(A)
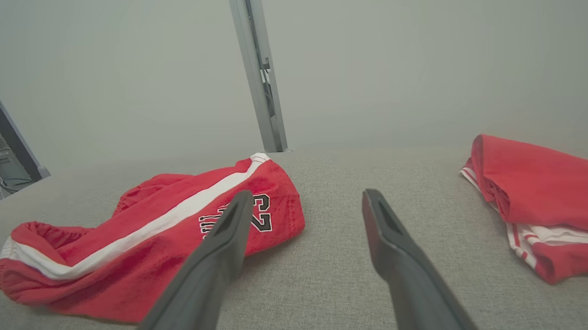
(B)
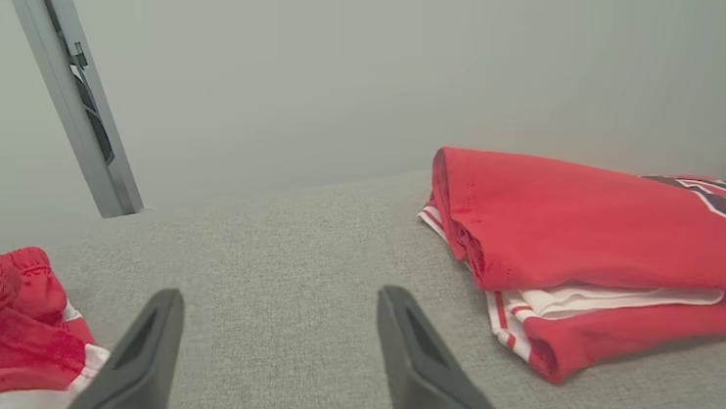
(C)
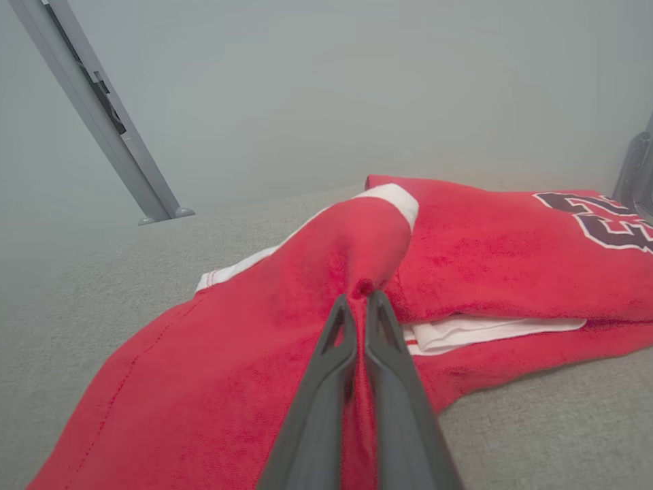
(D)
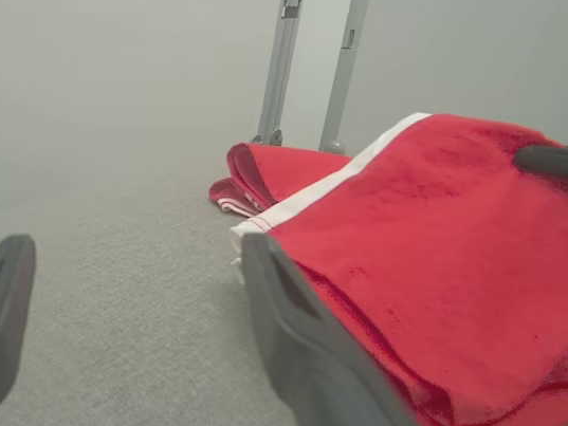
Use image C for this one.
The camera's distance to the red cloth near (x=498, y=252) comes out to 20.7 cm.
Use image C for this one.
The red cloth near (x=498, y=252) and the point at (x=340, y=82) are 47.6 cm apart.
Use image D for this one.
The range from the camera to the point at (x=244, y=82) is 101.8 cm.
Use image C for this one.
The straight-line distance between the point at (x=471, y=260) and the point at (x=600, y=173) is 69.2 cm.
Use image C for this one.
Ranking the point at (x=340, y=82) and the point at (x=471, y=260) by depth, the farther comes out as the point at (x=340, y=82).
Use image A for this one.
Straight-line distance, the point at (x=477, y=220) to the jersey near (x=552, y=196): 6.8 cm.
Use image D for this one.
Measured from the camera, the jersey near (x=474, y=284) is 25.0 cm away.
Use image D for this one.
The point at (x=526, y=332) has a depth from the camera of 23.7 cm.
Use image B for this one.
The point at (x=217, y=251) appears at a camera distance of 34.9 cm.
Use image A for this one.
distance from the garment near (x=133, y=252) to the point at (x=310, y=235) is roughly 15.5 cm
